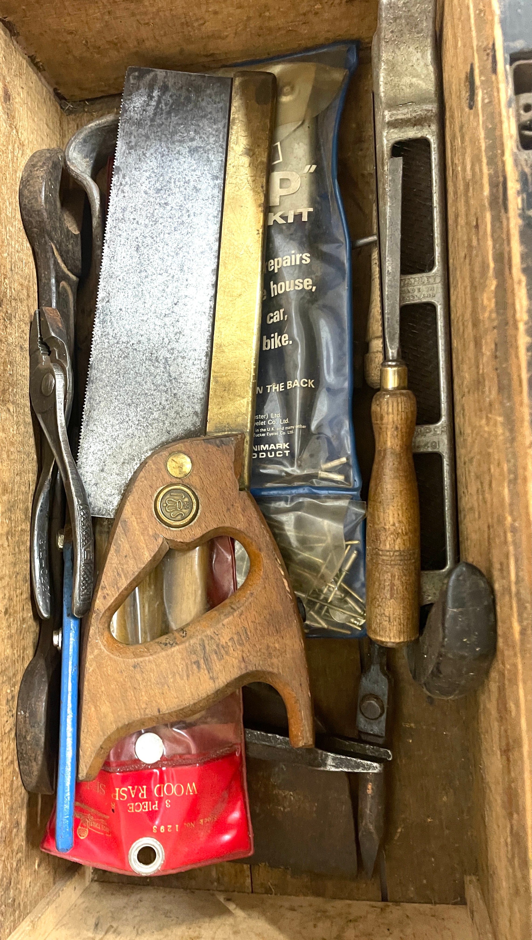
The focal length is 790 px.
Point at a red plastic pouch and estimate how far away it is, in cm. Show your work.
Location: (170, 786)
Opposite edges: (125, 873), (229, 540)
Size in pixels = √((229 - 125)² + (873 - 540)²) = 349 px
Real size ≈ 20.0 cm
Depth = focal length × real size / size in pixels = 790 × 20.0 / 349 = 45.3 cm
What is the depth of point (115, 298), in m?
0.456
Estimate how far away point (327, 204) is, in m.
0.470
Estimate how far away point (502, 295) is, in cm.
33.9
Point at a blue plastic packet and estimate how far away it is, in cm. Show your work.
Location: (311, 353)
Opposite edges: (302, 56), (320, 634)
Size in pixels = √((320 - 302)² + (634 - 56)²) = 578 px
Real size ≈ 34.1 cm
Depth = focal length × real size / size in pixels = 790 × 34.1 / 578 = 46.6 cm
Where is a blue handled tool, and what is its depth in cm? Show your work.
Location: (67, 713)
Opposite edges: (64, 849), (70, 541)
Size in pixels = √((70 - 64)² + (849 - 541)²) = 308 px
Real size ≈ 16.9 cm
Depth = focal length × real size / size in pixels = 790 × 16.9 / 308 = 43.3 cm
